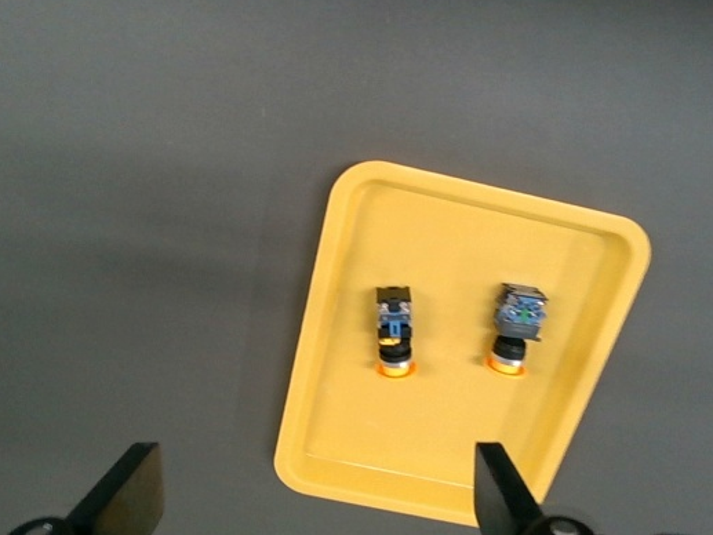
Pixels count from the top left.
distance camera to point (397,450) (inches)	21.2
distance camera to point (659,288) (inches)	18.9
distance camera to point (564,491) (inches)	21.9
